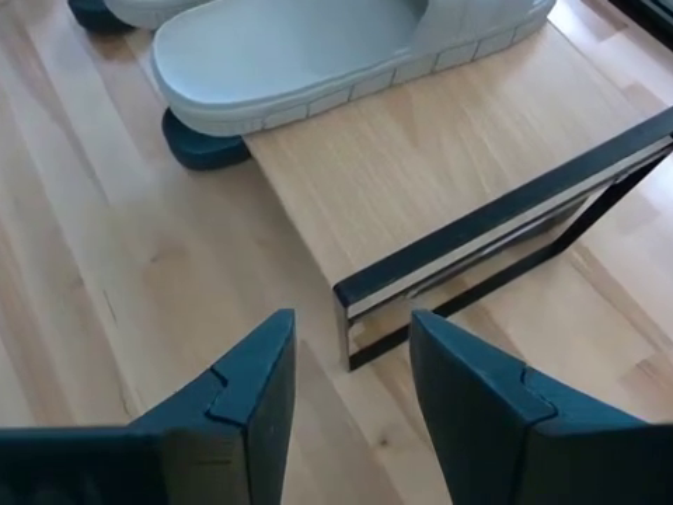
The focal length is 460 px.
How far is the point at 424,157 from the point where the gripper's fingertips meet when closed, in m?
0.152

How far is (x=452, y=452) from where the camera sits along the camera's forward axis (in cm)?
8.4

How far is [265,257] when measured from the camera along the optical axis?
381mm

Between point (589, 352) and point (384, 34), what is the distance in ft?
0.893

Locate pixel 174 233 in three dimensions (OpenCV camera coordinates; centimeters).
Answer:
(-14.1, -1.6, 39.1)

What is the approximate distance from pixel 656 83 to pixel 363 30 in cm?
35.1

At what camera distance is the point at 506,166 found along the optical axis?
23.7 cm

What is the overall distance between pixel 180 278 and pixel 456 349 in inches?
12.97

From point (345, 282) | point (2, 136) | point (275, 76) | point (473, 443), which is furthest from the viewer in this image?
point (2, 136)

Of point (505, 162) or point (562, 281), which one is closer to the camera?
point (505, 162)

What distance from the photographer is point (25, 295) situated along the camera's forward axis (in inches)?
14.68

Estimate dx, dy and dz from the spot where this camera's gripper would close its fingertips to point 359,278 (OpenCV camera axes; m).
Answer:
(0.002, -0.008, 0.073)

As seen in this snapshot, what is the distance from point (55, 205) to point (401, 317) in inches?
12.78

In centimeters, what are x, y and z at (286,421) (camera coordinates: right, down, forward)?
(-1.0, 3.3, 8.7)

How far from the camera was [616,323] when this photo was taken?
35.4cm

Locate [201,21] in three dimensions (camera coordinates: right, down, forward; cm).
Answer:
(-7.5, -12.7, 24.7)

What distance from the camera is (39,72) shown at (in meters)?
0.468

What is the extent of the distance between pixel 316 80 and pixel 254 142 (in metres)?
0.046

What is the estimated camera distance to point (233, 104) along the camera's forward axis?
0.745 feet

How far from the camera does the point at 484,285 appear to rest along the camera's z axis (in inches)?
14.45

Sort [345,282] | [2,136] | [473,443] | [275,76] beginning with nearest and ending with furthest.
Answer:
1. [473,443]
2. [345,282]
3. [275,76]
4. [2,136]

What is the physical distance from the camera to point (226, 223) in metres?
0.394

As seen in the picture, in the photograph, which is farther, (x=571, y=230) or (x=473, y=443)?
(x=571, y=230)

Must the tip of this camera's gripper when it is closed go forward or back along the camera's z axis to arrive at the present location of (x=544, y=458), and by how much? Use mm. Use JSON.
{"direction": "back", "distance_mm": 52}

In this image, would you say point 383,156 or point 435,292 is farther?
point 435,292

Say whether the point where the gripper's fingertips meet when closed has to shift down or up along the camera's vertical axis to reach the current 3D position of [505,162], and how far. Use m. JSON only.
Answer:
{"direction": "up", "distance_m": 0.065}
